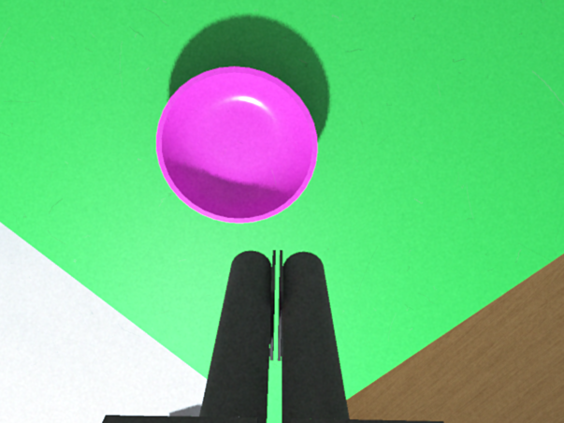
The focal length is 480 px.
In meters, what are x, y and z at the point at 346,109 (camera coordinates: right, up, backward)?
(0.038, 0.060, -0.281)

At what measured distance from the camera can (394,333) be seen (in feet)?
1.143

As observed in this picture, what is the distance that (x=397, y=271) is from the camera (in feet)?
1.073

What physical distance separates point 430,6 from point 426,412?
5.354 feet

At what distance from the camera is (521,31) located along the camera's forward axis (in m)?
0.265

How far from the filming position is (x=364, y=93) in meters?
0.277

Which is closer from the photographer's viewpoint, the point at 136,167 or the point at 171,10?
the point at 171,10

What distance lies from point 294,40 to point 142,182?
12.4 centimetres

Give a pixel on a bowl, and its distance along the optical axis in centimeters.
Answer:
[237, 144], 28.4 centimeters

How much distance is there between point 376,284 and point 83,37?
0.776ft

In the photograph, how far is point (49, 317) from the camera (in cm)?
34.0

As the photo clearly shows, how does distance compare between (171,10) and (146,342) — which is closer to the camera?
(171,10)

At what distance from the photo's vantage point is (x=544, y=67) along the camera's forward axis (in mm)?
274

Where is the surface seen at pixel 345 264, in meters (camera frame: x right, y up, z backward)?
(0.043, -0.036, -0.324)

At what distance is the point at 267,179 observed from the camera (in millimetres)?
291

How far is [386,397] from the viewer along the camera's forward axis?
5.224ft

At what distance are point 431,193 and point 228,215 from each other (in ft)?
0.423

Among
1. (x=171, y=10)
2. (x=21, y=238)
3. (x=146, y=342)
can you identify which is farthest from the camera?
(x=146, y=342)
